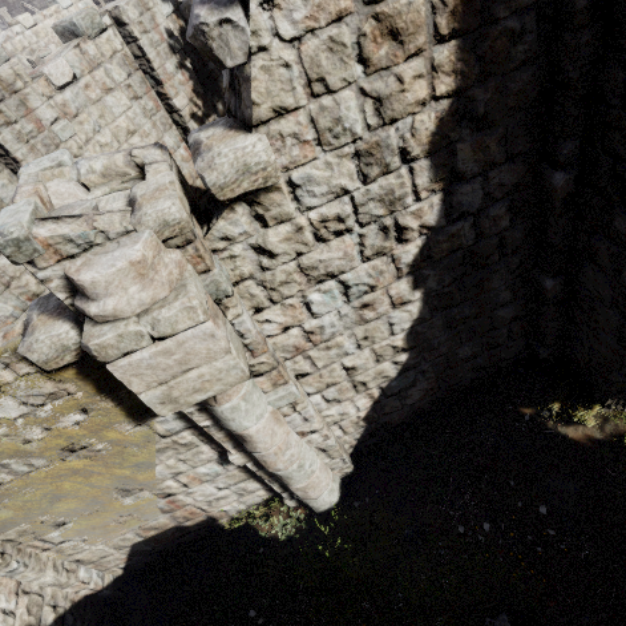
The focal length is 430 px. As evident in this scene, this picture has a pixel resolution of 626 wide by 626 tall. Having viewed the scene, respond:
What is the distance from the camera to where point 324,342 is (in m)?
5.54

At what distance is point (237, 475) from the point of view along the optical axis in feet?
23.1

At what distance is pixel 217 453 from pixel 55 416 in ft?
7.53

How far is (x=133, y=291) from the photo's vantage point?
11.4 ft

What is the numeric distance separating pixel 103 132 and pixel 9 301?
4.07 meters

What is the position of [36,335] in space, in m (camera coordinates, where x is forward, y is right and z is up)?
(4.27, -2.71, -0.22)

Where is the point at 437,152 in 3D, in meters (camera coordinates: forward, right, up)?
(4.21, 1.26, 1.61)

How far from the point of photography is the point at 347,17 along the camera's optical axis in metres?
3.23

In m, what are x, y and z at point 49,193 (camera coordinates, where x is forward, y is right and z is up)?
(3.98, -2.42, 1.10)

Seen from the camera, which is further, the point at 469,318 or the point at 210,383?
the point at 469,318

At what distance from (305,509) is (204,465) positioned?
2.19m

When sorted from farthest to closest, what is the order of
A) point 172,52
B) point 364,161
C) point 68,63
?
point 172,52 > point 68,63 > point 364,161

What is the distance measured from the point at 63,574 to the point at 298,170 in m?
7.58

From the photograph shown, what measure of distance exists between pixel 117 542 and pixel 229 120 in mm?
7134

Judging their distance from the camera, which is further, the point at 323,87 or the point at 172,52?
the point at 172,52

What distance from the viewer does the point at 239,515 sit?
792cm

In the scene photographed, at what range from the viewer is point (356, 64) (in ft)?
11.4

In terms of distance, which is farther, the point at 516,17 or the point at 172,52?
the point at 172,52

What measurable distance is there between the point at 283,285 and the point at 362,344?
164cm

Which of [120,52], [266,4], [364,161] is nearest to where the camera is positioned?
[266,4]

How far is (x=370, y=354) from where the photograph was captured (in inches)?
235

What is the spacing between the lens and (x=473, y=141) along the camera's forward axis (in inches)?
167

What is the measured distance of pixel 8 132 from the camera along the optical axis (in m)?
7.18
